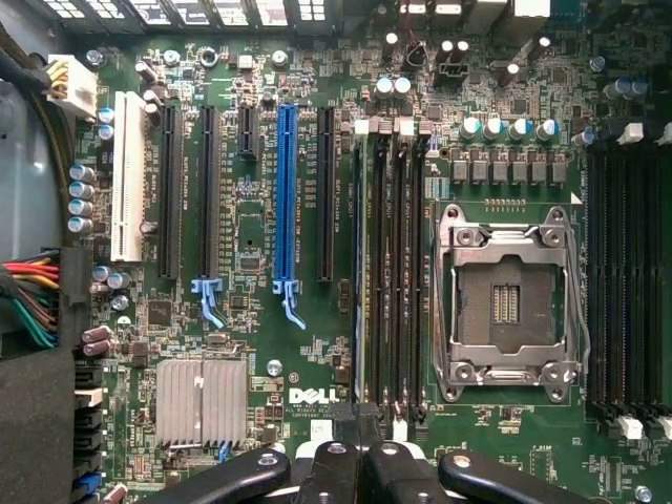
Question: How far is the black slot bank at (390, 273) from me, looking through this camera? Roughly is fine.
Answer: 9 in

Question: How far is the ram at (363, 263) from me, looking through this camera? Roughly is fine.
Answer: 8 in

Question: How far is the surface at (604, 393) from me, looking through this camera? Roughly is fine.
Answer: 8 in

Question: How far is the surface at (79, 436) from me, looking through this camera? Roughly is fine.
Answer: 8 in

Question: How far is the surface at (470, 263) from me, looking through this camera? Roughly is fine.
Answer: 8 in

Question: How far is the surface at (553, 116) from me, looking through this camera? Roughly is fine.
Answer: 9 in

